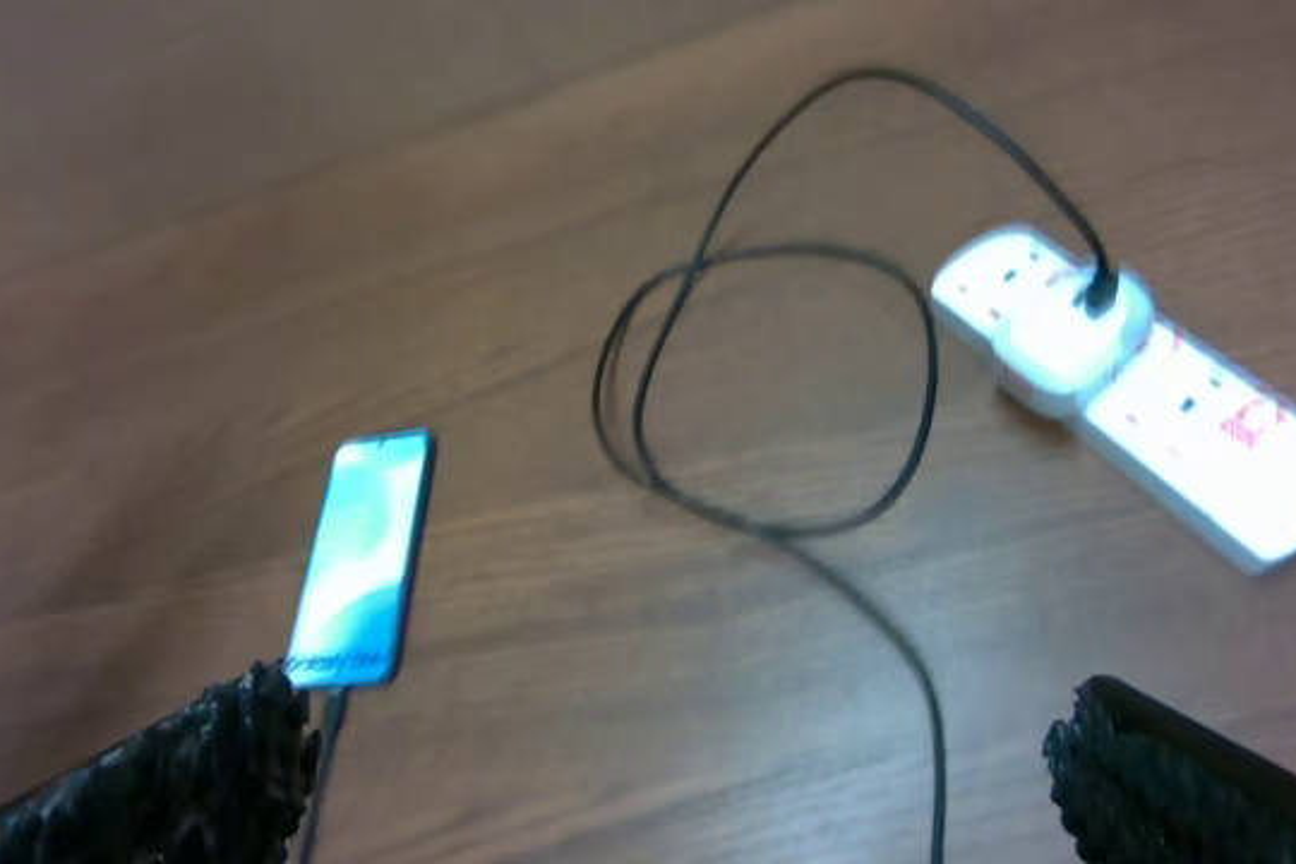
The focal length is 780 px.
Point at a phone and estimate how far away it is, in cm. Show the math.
Position in the image: (354, 603)
Opposite edges: (338, 687), (381, 436)
Size in pixels = √((381 - 338)² + (687 - 436)²) = 255 px
Physical size ≈ 15.8 cm
Depth = focal length × physical size / size in pixels = 780 × 15.8 / 255 = 48.3 cm
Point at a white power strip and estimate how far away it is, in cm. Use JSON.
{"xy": [1222, 447], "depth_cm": 33.9}
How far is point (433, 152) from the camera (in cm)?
65.3
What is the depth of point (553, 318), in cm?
52.7
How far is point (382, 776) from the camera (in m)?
0.41
